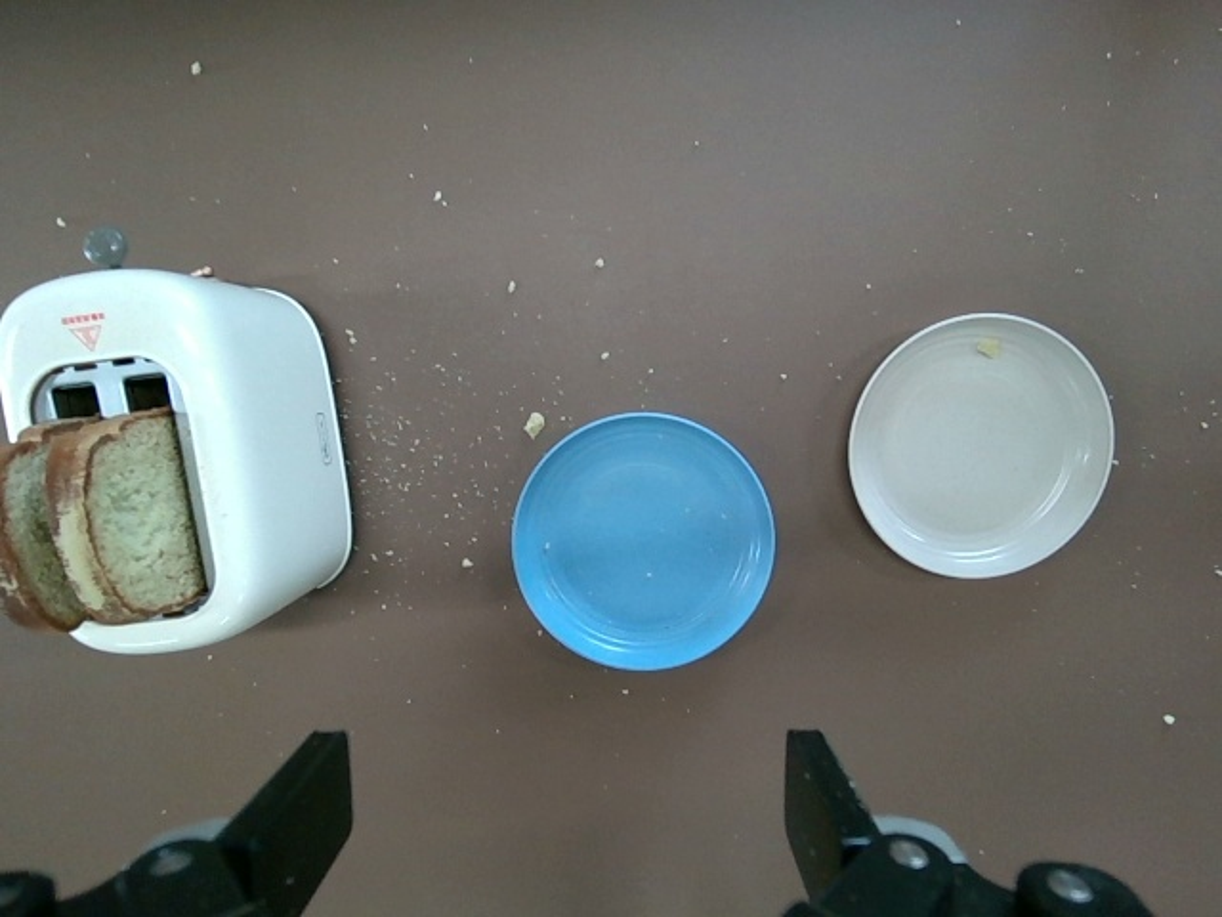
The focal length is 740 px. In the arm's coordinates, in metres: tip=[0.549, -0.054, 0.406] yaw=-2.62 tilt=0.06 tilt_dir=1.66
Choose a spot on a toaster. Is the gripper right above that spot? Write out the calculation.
Toaster: pixel (104, 342)
Spot straight below the gripper: (617, 473)
Offset right in the image: about -0.279 m
Offset up in the image: about 0.100 m
Image right, in the arm's axes = (cos(yaw), sin(yaw)) = (cos(-2.62), sin(-2.62)) = (-0.867, -0.498)
Image up, in the arm's axes = (-sin(yaw), cos(yaw)) = (0.498, -0.867)
Move = offset right * image right + offset up * image up = -0.279 * (-0.867, -0.498) + 0.100 * (0.498, -0.867) = (0.292, 0.052) m
New position = tip + move = (0.549, -0.054) + (0.292, 0.052) = (0.841, -0.002) m
Length of the move = sqrt(0.292^2 + 0.052^2) = 0.297 m
Lined up (within 0.02 m)? 0.297 >= 0.02, so no
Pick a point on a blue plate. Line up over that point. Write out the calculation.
Blue plate: pixel (642, 520)
Spot straight below the gripper: (617, 473)
Offset right in the image: about 0.018 m
Offset up in the image: about -0.037 m
Image right, in the arm's axes = (cos(yaw), sin(yaw)) = (cos(-2.62), sin(-2.62)) = (-0.867, -0.498)
Image up, in the arm's axes = (-sin(yaw), cos(yaw)) = (0.498, -0.867)
Move = offset right * image right + offset up * image up = 0.018 * (-0.867, -0.498) + (-0.037) * (0.498, -0.867) = (-0.034, 0.023) m
New position = tip + move = (0.549, -0.054) + (-0.034, 0.023) = (0.515, -0.031) m
Length of the move = sqrt((-0.034)^2 + 0.023^2) = 0.041 m
Lined up already (within 0.02 m)? 0.041 >= 0.02, so no
